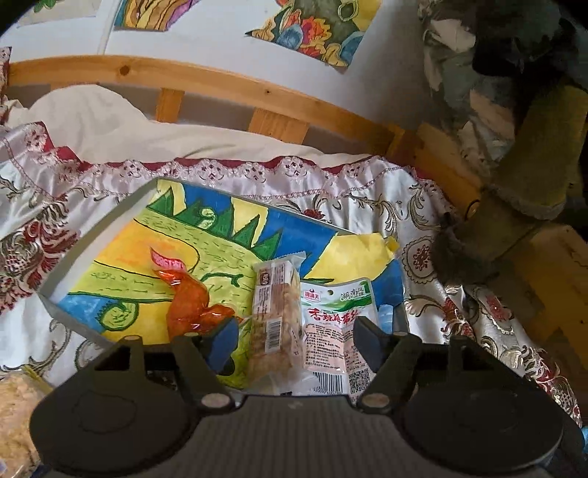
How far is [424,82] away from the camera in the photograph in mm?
544

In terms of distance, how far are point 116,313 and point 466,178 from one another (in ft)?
1.945

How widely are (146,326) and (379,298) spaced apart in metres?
0.257

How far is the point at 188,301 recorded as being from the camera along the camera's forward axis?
0.652 ft

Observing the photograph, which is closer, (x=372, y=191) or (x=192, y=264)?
(x=192, y=264)

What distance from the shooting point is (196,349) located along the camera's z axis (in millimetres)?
85

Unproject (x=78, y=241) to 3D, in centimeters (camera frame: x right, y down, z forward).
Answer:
(-23.4, -1.5, 22.3)

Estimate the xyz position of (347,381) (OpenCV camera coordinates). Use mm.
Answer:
(46, 116, 229)

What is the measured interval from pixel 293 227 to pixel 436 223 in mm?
234

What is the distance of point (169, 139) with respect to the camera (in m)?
0.394

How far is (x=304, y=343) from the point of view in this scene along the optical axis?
0.240 m

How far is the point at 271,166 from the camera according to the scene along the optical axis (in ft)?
1.449

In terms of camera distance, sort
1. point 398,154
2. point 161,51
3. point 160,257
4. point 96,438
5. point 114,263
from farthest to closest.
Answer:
1. point 398,154
2. point 161,51
3. point 114,263
4. point 160,257
5. point 96,438

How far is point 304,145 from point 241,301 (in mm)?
355

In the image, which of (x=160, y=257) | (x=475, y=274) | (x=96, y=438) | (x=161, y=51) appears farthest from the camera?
(x=161, y=51)

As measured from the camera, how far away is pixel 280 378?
184 mm

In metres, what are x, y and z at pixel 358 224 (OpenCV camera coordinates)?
(0.097, -0.048, 0.418)

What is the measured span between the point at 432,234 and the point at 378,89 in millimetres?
405

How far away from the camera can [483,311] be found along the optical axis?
0.904ft

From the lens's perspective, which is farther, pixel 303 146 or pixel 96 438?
pixel 303 146

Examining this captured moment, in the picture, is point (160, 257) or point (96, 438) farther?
point (160, 257)

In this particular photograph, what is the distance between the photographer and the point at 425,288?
33.0 cm

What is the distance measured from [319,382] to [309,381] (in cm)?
2.1
